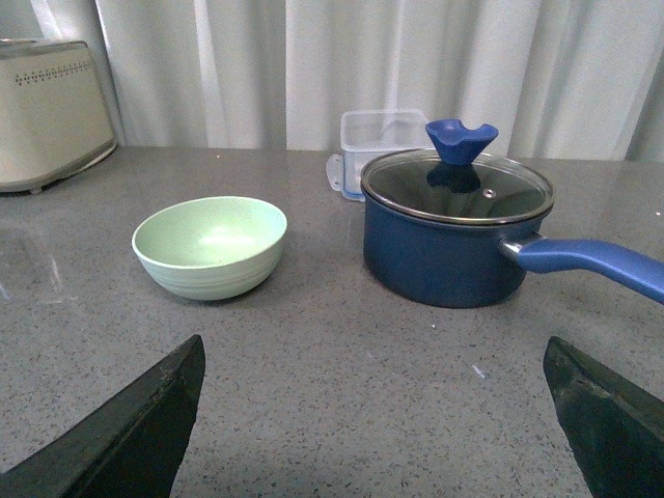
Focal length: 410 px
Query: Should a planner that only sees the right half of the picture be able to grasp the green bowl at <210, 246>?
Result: no
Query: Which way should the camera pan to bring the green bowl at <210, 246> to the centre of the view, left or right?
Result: left
